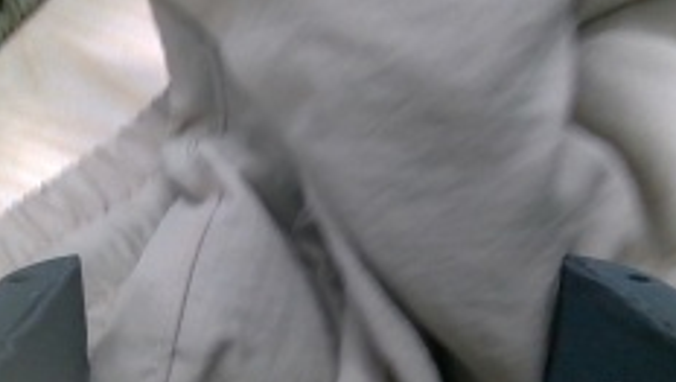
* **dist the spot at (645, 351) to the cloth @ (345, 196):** 4 cm.
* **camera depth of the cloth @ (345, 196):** 9 cm.
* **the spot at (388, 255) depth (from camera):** 9 cm.
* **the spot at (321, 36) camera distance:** 9 cm.
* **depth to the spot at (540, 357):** 10 cm.
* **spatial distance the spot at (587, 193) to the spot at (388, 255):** 3 cm.
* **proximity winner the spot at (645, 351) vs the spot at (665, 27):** The spot at (645, 351).
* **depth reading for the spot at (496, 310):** 9 cm.
